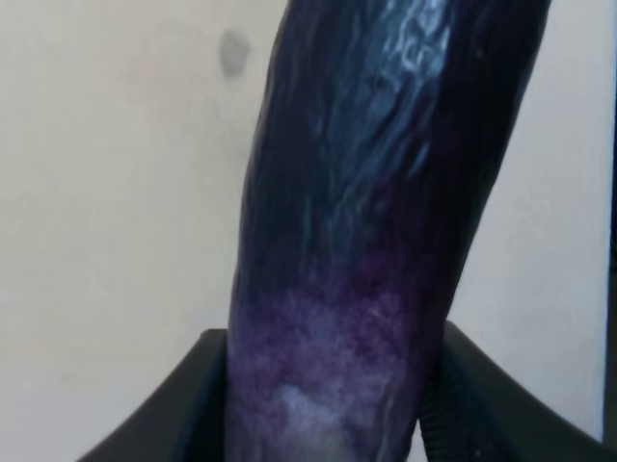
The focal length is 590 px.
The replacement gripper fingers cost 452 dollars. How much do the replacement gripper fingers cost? They cost 452 dollars.
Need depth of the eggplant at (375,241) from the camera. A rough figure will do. 8 cm
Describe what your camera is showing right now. A long, glossy, dark purple eggplant fills the middle of the view, with its upper end running out of the frame. Black gripper fingers are on either side of it near the bottom. Behind it is a pale surface with a small grey spot, and there is a dark strip along the right edge.
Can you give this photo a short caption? A shiny dark purple eggplant lies between the gripper's black fingers over a pale surface.
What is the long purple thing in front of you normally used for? Cooking and eating, or as pretend food if it's a toy.
